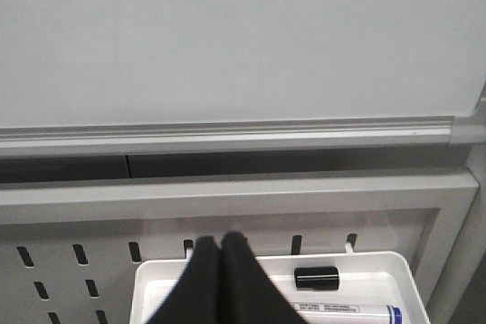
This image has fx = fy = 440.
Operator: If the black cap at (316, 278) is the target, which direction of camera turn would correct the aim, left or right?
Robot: right
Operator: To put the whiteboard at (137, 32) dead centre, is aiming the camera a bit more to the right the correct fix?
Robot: no
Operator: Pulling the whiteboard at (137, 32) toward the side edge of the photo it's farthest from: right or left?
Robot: right
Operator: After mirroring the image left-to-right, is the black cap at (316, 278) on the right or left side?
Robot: left
